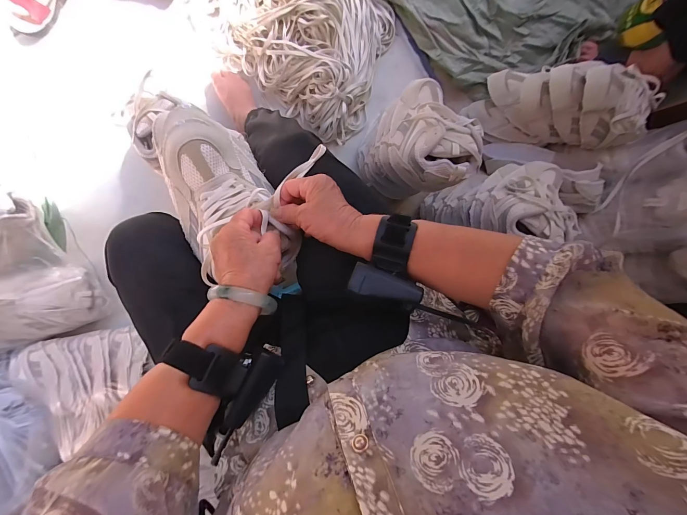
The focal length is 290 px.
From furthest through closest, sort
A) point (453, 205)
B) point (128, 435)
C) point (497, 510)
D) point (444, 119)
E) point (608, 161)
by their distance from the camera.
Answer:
1. point (608, 161)
2. point (453, 205)
3. point (444, 119)
4. point (128, 435)
5. point (497, 510)

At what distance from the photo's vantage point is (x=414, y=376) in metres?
0.217

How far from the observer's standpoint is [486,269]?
0.250m

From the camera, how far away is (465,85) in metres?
0.760

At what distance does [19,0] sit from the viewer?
26.25 inches

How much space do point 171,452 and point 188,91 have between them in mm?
815

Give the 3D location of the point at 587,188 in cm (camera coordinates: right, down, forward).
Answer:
(50.4, -14.2, 60.6)

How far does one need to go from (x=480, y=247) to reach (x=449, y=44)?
739mm

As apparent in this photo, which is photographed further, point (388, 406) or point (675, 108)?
point (675, 108)

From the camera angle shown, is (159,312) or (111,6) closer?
(159,312)

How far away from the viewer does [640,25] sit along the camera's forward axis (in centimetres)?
74.4

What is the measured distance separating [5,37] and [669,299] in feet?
5.613

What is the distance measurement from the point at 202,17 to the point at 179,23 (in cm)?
6.0

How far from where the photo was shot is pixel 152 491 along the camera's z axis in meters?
0.182

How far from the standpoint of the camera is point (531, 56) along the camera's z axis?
0.805 m

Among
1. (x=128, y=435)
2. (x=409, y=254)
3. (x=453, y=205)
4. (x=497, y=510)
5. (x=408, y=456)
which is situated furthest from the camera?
(x=453, y=205)

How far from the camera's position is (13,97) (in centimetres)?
70.3

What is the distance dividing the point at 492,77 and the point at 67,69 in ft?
3.331

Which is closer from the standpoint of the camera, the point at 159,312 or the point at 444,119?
the point at 159,312

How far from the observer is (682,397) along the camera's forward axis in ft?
0.512

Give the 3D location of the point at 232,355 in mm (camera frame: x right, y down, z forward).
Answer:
(-96, 85, 256)

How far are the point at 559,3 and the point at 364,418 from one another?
3.794ft

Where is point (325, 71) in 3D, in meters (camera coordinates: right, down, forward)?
(-0.041, -0.418, 0.659)
